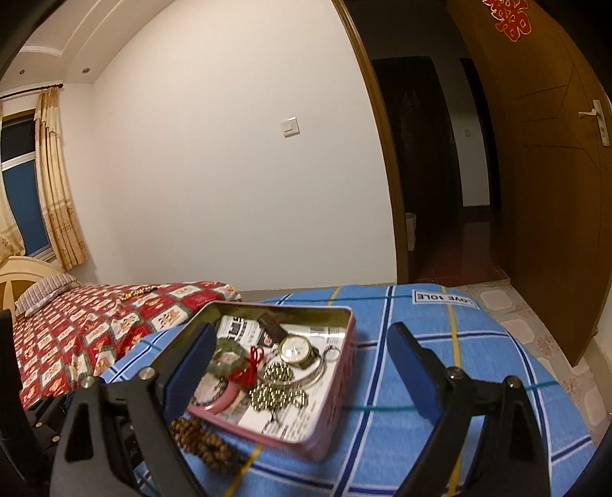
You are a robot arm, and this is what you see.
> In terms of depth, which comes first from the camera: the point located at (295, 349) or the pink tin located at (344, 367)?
pink tin
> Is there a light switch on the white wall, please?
Yes, there is.
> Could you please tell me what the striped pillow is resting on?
The bed
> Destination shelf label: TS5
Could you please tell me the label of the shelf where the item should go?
TS5
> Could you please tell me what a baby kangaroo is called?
A joey
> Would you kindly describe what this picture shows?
A gripper reaches toward an open pink box of trinkets on a blue plaid cloth, with a red-covered bed, a white wall and an open brown door behind it.
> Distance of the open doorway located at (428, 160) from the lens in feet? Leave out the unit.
7.5
